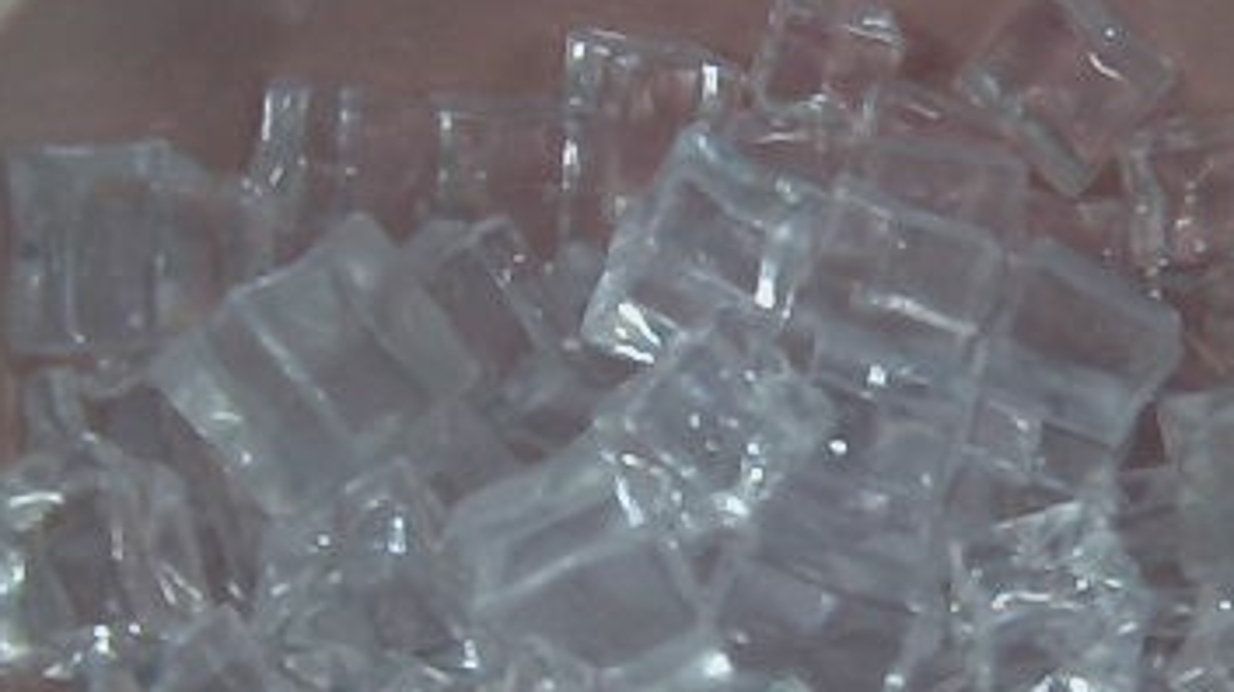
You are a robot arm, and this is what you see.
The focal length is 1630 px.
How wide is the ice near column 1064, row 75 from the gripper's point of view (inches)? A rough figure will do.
Something like 1 in.

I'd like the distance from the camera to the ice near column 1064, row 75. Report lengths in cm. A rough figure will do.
It's about 23 cm away.

